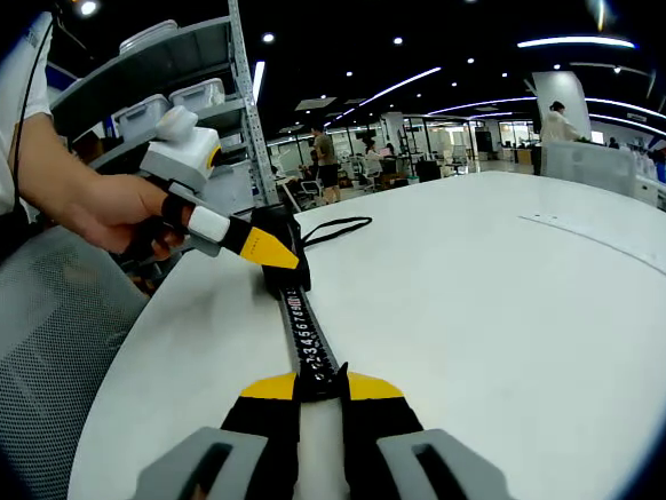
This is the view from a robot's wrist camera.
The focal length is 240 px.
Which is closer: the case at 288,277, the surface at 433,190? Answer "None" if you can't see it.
the case at 288,277

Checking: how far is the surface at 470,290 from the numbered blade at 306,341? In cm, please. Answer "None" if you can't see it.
13.6 centimeters

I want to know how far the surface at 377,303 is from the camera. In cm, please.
18.9 centimeters

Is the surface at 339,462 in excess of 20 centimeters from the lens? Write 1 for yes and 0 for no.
0

